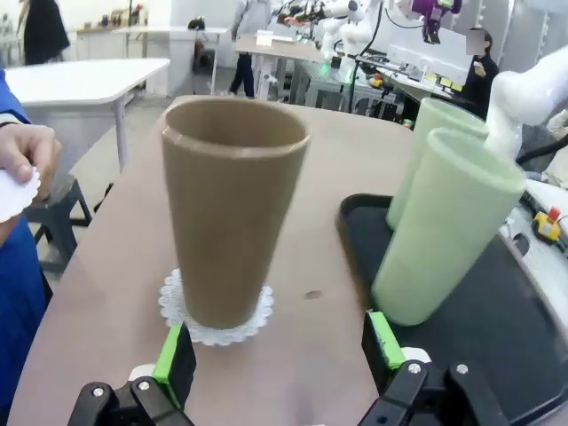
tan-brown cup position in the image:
(231, 213)
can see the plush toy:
no
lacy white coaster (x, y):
(211, 335)
